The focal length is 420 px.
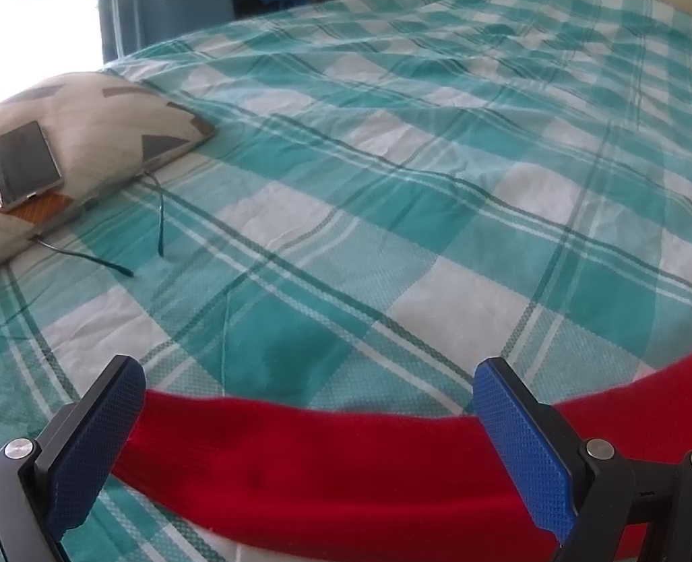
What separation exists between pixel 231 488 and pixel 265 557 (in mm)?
41

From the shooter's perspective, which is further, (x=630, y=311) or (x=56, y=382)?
(x=630, y=311)

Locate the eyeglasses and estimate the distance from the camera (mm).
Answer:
(96,260), 300 mm

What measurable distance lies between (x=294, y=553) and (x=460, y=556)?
0.08 metres

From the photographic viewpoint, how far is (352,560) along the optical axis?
165 millimetres

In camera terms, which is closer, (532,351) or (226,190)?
(532,351)

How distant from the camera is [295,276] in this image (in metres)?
0.29

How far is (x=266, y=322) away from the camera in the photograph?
0.867 ft

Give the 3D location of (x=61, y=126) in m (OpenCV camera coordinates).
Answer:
(-0.333, -0.177, 0.382)

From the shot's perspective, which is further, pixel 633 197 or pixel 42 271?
pixel 633 197

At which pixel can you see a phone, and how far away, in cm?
(23, 164), 33.2 cm

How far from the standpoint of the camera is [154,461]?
192 millimetres

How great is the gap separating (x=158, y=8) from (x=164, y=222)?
1444 millimetres

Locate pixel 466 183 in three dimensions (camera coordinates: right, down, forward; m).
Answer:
(0.111, -0.087, 0.363)

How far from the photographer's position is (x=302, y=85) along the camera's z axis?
539mm

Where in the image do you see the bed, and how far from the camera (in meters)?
[447, 147], 0.413 meters

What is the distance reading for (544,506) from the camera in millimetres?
71

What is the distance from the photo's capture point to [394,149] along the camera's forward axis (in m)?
0.41

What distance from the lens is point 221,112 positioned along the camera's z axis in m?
0.49

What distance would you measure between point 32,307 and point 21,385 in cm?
7.9

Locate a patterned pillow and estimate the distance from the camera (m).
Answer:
(91, 133), 0.377 m
